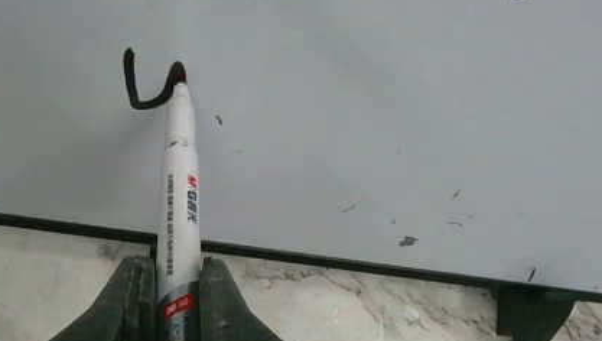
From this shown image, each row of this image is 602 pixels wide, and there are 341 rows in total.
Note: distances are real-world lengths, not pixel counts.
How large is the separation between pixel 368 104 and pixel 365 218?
51mm

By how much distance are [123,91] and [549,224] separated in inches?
6.56

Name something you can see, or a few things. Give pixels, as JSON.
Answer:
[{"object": "marker", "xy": [176, 182]}]

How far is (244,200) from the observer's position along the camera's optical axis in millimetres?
225

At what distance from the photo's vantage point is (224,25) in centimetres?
18.0

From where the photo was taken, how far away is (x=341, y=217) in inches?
9.32

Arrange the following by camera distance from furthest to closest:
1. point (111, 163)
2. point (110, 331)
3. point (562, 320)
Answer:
point (562, 320)
point (111, 163)
point (110, 331)

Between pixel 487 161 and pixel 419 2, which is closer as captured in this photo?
pixel 419 2

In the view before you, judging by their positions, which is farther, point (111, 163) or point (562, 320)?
point (562, 320)

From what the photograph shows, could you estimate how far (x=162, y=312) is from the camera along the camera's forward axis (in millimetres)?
103

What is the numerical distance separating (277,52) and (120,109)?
52mm

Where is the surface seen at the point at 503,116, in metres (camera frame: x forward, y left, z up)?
(0.216, -0.064, 0.017)

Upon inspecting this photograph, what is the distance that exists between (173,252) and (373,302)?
162 millimetres

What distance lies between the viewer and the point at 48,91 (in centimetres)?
18.5

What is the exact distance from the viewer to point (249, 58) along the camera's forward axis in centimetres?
18.8

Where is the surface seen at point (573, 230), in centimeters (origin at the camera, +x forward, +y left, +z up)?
(25.6, -10.2, -2.3)

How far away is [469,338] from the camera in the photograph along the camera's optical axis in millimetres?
289

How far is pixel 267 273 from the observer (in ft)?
0.87
